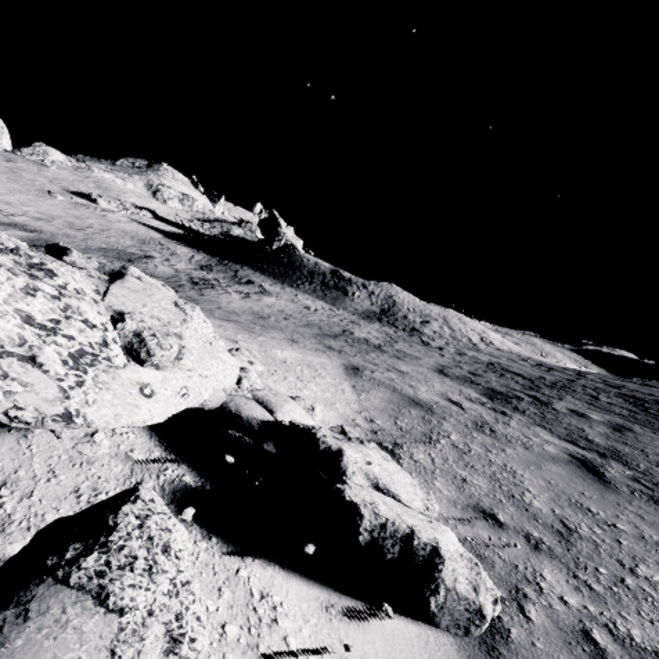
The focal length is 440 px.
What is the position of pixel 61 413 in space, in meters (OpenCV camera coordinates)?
(-1.28, 0.41, 2.09)

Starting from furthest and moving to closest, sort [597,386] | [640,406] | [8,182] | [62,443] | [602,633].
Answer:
[8,182]
[597,386]
[640,406]
[602,633]
[62,443]

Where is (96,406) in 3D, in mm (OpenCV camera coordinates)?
(-1214, 407, 2275)

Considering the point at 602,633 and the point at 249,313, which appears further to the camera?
the point at 249,313

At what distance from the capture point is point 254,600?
212cm

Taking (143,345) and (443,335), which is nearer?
(143,345)

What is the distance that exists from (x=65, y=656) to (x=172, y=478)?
59.2 inches

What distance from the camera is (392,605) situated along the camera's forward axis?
2564 millimetres

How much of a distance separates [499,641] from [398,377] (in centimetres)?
642

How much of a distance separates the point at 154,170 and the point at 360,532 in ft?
204

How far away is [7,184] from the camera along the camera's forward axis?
29.5 m

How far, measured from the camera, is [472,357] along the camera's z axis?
18279mm

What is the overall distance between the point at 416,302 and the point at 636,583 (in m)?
29.9

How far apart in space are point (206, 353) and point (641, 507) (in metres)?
5.26

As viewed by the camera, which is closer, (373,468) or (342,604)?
(342,604)

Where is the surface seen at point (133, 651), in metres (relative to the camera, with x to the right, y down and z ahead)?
(-0.63, 1.04, 1.36)

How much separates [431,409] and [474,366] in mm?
8633

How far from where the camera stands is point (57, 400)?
6.91 ft

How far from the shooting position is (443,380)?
34.2 ft

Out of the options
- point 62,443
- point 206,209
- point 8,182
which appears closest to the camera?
point 62,443

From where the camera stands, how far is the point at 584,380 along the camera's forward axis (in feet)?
56.9

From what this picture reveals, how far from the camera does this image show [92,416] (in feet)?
7.36

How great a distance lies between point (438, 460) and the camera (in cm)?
512
